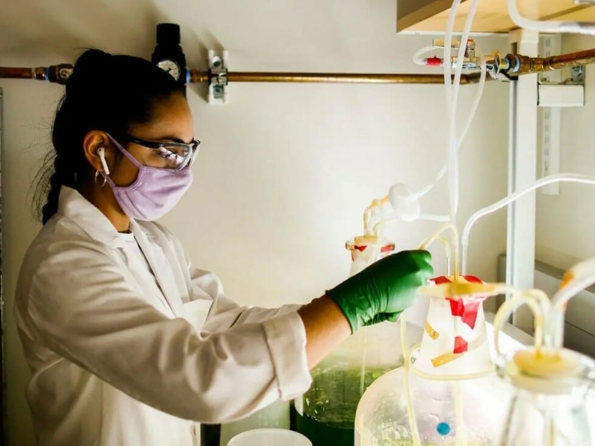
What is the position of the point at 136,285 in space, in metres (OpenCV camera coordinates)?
(-0.29, 0.11, 1.16)

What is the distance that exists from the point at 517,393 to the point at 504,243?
4.32 feet

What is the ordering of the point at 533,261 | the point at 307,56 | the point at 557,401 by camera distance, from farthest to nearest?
the point at 307,56 → the point at 533,261 → the point at 557,401

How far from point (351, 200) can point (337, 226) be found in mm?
82

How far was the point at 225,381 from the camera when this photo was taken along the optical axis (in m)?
0.94

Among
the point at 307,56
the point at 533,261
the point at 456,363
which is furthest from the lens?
the point at 307,56

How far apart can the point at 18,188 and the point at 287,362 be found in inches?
41.8

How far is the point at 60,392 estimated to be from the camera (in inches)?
47.2

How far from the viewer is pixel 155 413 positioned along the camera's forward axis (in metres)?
1.23

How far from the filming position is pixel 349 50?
1785 millimetres

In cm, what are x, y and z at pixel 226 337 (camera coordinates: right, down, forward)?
(-11, 17, 98)

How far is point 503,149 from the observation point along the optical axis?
188cm

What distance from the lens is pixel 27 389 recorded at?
4.09ft

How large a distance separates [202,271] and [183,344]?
0.63 metres

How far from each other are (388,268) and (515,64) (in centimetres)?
50

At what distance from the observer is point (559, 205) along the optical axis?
174 cm

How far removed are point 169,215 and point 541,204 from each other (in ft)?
3.33

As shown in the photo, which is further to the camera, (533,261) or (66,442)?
(533,261)

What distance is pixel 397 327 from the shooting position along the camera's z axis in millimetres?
1436

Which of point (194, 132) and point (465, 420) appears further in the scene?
point (194, 132)

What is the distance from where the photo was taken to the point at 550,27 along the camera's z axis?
68cm

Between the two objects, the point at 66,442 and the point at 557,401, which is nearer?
the point at 557,401

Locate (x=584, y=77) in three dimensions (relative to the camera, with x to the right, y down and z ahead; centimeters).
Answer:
(68, -35, 159)
